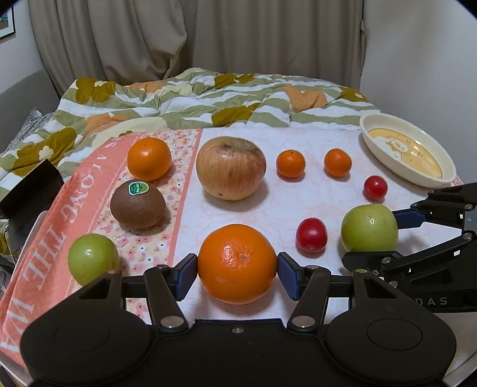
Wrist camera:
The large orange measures 51mm across.
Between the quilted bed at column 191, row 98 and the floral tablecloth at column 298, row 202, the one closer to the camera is the floral tablecloth.
